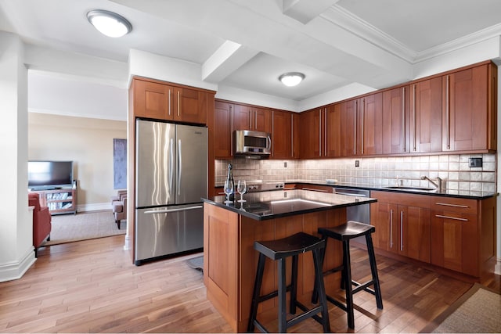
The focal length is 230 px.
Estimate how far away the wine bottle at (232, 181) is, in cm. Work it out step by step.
Endpoints: (229, 163), (232, 201)
Real size ~ 33.0 cm
Apparent size = sqrt((232 - 229)**2 + (201 - 163)**2) = 38 px
Depth = focal length * real size / apparent size = 230 * 33.0 / 38 = 199.7 cm
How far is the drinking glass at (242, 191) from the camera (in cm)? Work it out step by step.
Endpoints: (241, 180), (241, 203)
Real size ~ 19.0 cm
Apparent size = 203 - 180 = 23 px
Depth = focal length * real size / apparent size = 230 * 19.0 / 23 = 190.0 cm
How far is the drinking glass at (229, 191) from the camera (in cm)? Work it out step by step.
Endpoints: (228, 180), (228, 203)
Real size ~ 19.4 cm
Apparent size = 203 - 180 = 23 px
Depth = focal length * real size / apparent size = 230 * 19.4 / 23 = 194.0 cm
